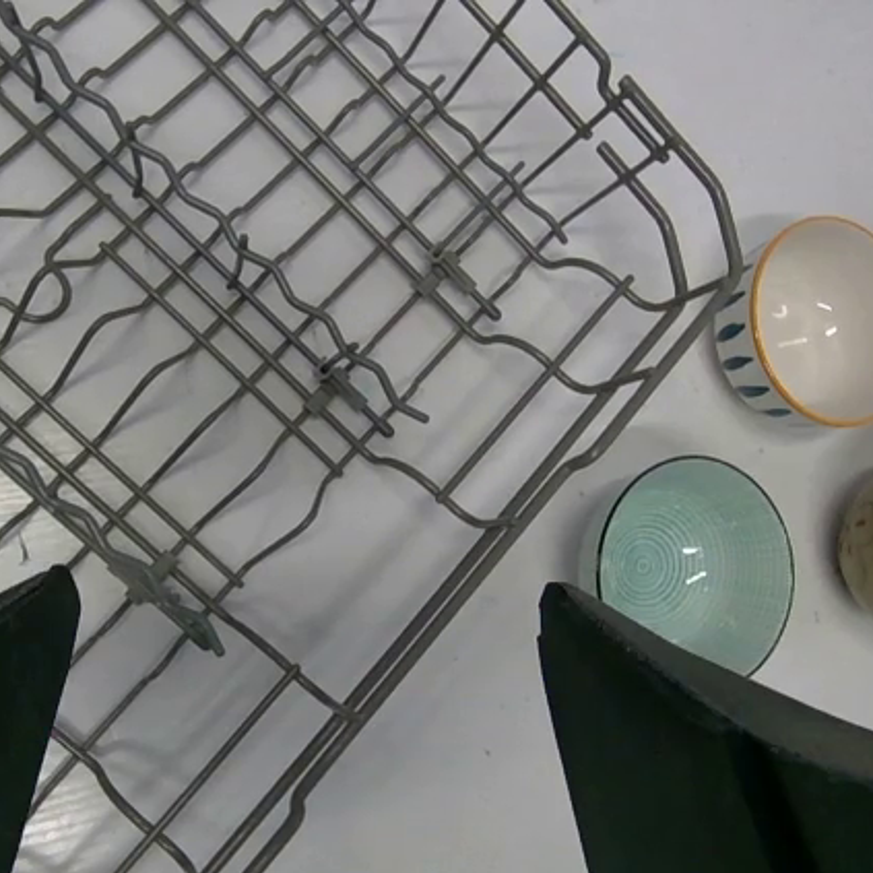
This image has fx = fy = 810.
Between the patterned bowl at pixel (820,325) and the dish rack at pixel (232,308), the object the gripper's fingertips would have to travel farther to reach is the patterned bowl.
Vertical direction in the photo, the teal bowl at pixel (686,556) to the patterned bowl at pixel (820,325): up.
To be horizontally centred in the photo, the teal bowl at pixel (686,556) would need to move left.
